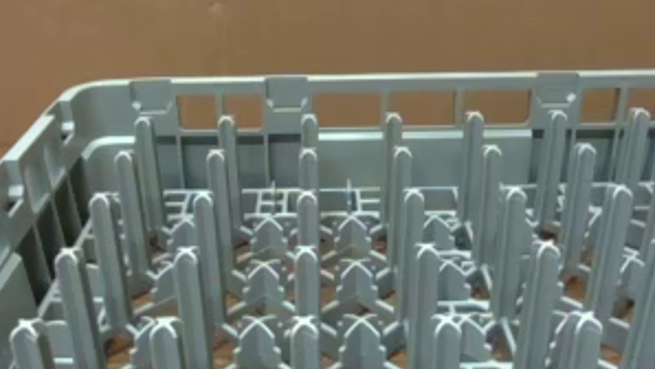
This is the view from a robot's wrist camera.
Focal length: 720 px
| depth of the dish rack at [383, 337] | 37.5 cm |
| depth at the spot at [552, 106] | 49.7 cm |
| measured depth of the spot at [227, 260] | 43.6 cm |
